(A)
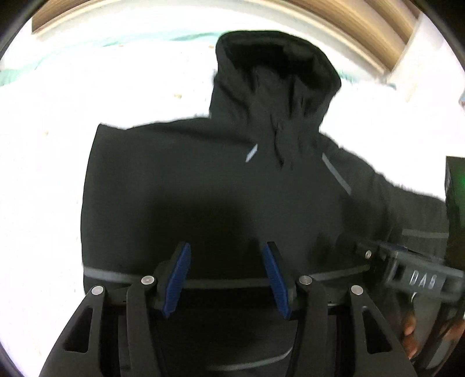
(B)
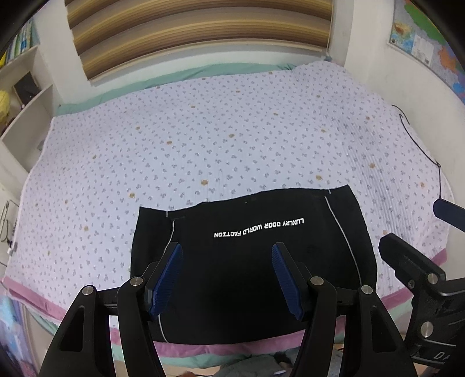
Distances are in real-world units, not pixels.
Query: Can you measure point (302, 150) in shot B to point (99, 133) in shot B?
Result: 903 millimetres
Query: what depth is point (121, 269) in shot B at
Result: 405 millimetres
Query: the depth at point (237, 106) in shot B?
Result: 706 millimetres
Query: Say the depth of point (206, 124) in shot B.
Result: 654 millimetres
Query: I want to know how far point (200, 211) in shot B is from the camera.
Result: 448 millimetres
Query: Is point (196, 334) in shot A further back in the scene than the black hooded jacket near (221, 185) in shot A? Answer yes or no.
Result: no
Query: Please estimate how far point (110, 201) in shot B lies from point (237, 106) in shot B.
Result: 629 millimetres
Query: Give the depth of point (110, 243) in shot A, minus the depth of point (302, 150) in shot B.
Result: -448 millimetres
